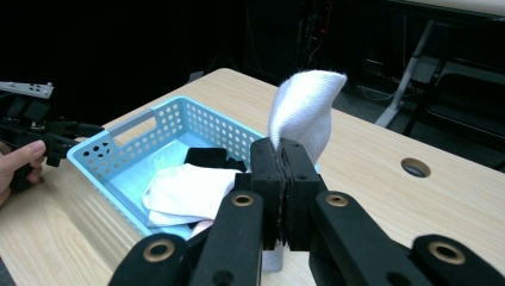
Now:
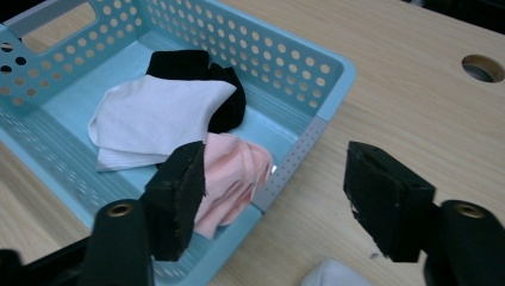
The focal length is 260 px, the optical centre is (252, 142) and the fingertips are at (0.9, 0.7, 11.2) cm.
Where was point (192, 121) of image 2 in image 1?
[217, 194]
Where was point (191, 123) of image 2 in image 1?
[216, 196]
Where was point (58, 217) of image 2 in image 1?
[118, 258]
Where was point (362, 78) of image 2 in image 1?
[332, 171]
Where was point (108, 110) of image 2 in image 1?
[159, 185]
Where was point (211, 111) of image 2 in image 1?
[229, 188]
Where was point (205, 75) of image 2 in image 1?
[224, 165]
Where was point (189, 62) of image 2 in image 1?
[214, 156]
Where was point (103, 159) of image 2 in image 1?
[152, 218]
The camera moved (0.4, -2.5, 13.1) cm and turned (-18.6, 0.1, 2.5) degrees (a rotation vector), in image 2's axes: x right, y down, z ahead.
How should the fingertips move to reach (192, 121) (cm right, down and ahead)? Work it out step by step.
Same point in image 1: (217, 194)
Lens distortion: small
With the camera's turn undone = (217, 194) rotated by (18.6, -0.1, -2.5) degrees = (217, 110)
Shift in x = 217 - 192 = 25 px
Pixels from centre = 217 - 252 = -35 px
Depth = (focal length × move right - pixels from centre × move ahead) / shift = (260 × 0.4 - (-35) × 13.1) / 25 = (104 - (-458.5)) / 25 = 562.5 / 25 = 22.5 cm
Right of the camera = (x - centre x) × depth / focal length = (192 - 252) × 22.5 / 260 = -5.2 cm
Down from the camera = (y - centre y) × depth / focal length = (121 - 142) × 22.5 / 260 = -1.8 cm
Offset = (right, down, depth) - fingertips = (-5.2, -1.8, 22.5) - (0.9, 0.7, 11.2) = (-6.1, -2.5, 11.3) cm
Is that point where the fingertips would close? no
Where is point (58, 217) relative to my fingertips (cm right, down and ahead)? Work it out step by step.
Same point in image 1: (118, 258)
Lens distortion: small
With the camera's turn undone = (118, 258) rotated by (18.6, -0.1, -2.5) degrees = (132, 172)
Shift in x = 132 - 58 = 74 px
Pixels from centre = 132 - 252 = -120 px
Depth = (focal length × move right - pixels from centre × move ahead) / shift = (260 × 0.4 - (-120) × 13.1) / 74 = (104 - (-1572)) / 74 = 1676 / 74 = 22.6 cm
Right of the camera ≈ -17.0 cm
Down from the camera ≈ 6.6 cm
Offset = (right, down, depth) - fingertips = (-17.0, 6.6, 22.6) - (0.9, 0.7, 11.2) = (-17.9, 5.9, 11.4) cm
Is that point where the fingertips would close? no
